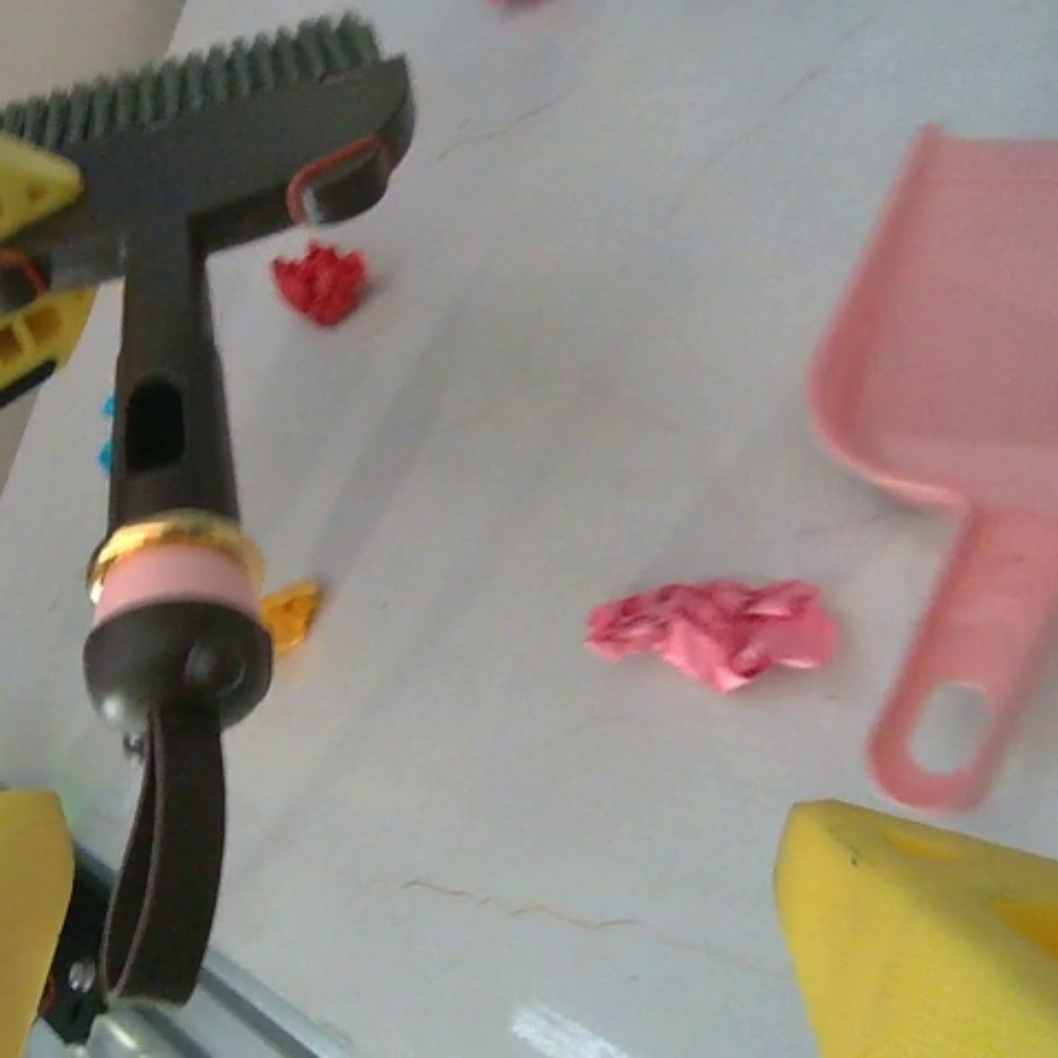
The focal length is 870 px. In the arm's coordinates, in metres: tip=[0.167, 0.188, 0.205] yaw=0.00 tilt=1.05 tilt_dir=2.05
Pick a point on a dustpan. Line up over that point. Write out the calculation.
Dustpan: at (968, 369)
Going straight down, the gripper lands at: (878, 879)
Offset right in the image ≈ 0.052 m
Offset up in the image ≈ 0.140 m
Image right, in the arm's axes = (cos(yaw), sin(yaw)) = (cos(0.00), sin(0.00)) = (1.000, 0.000)
Image up, in the arm's axes = (-sin(yaw), cos(yaw)) = (0.000, 1.000)
Move = offset right × image right + offset up × image up = 0.052 × (1.000, 0.000) + 0.140 × (0.000, 1.000) = (0.052, 0.140) m
New position = tip + move = (0.167, 0.188) + (0.052, 0.140) = (0.219, 0.328) m
Length of the move = √(0.052² + 0.140²) = 0.149 m
Lined up already (within 0.02 m)? 0.149 ≥ 0.02, so no
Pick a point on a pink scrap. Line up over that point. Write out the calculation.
Pink scrap: at (721, 629)
Going straight down, the gripper lands at: (878, 879)
Offset right in the image ≈ -0.028 m
Offset up in the image ≈ 0.072 m
Image right, in the arm's axes = (cos(yaw), sin(yaw)) = (cos(0.00), sin(0.00)) = (1.000, 0.000)
Image up, in the arm's axes = (-sin(yaw), cos(yaw)) = (0.000, 1.000)
Move = offset right × image right + offset up × image up = -0.028 × (1.000, 0.000) + 0.072 × (0.000, 1.000) = (-0.028, 0.072) m
New position = tip + move = (0.167, 0.188) + (-0.028, 0.072) = (0.139, 0.260) m
Length of the move = √((-0.028)² + 0.072²) = 0.077 m
Lined up already (within 0.02 m)? 0.077 ≥ 0.02, so no
